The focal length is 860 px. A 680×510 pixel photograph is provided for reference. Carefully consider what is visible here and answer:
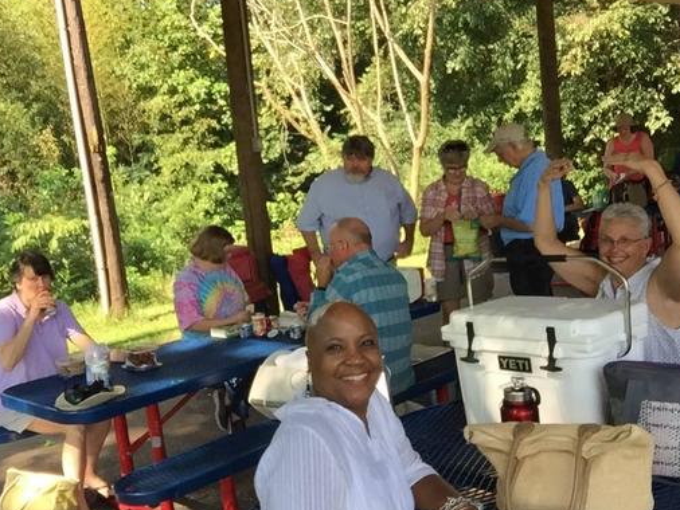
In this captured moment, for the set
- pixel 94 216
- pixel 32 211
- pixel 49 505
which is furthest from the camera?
pixel 32 211

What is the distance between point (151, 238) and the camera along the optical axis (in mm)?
13551

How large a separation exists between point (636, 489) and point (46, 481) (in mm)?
2790

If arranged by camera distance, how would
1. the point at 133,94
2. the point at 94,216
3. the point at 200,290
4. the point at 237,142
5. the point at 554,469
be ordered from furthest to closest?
the point at 133,94, the point at 94,216, the point at 237,142, the point at 200,290, the point at 554,469

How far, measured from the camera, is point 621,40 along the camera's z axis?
1665cm

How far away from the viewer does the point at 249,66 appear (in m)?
5.20

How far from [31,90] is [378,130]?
6.18 metres

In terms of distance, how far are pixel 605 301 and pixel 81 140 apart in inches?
294

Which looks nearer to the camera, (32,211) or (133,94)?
(32,211)

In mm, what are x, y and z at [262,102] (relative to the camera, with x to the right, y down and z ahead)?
(-1522, -2992, 16898)

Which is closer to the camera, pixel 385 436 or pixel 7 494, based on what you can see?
pixel 385 436

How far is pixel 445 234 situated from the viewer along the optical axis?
5700 mm

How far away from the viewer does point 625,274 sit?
2.75 m

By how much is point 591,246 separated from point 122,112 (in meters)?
11.2

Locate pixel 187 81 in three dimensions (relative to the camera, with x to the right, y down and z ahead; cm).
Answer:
(-288, -328, 1618)

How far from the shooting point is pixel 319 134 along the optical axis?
1617 centimetres

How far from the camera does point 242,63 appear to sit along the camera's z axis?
5.23 metres

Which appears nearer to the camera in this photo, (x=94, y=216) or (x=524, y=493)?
(x=524, y=493)

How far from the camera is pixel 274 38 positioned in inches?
611

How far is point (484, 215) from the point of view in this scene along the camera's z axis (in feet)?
18.5

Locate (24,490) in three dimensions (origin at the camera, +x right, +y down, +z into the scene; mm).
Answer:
(-1401, 1048, 3721)

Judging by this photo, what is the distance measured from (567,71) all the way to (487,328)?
15883 millimetres

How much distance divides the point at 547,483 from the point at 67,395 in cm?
216
